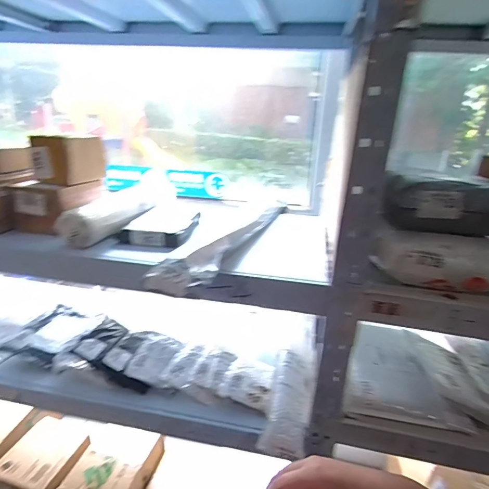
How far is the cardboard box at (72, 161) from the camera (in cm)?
70.2
